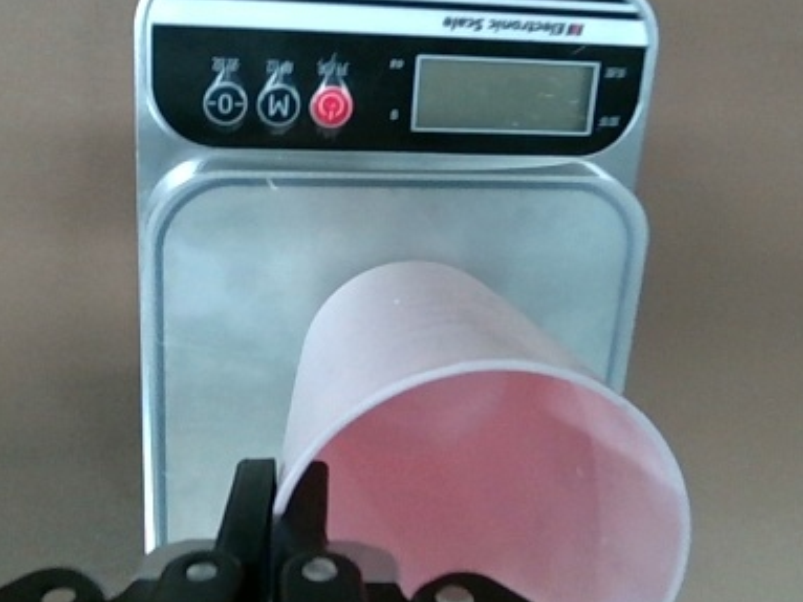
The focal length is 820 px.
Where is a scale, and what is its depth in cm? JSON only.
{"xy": [346, 120], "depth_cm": 23.0}
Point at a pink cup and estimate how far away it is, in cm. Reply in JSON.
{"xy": [481, 456], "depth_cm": 19.9}
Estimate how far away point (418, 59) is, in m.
0.23
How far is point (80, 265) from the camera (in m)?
0.25
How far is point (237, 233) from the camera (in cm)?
22.3
